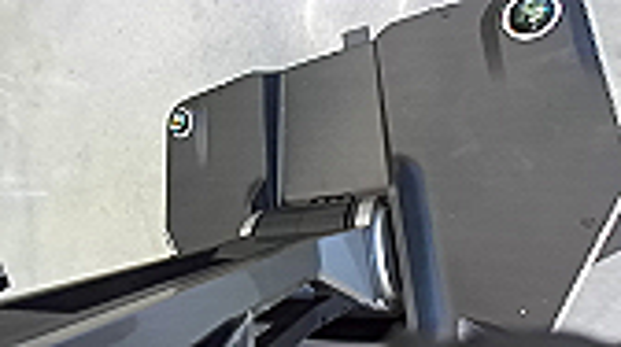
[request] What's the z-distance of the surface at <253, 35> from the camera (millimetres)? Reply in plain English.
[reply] The surface at <253, 35> appears at a camera distance of 853 millimetres.
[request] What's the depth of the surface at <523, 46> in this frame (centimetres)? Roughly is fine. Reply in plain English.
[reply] The distance between the lens and the surface at <523, 46> is 37 centimetres.
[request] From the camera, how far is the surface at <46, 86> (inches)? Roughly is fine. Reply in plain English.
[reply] The surface at <46, 86> has a depth from the camera of 49 inches.
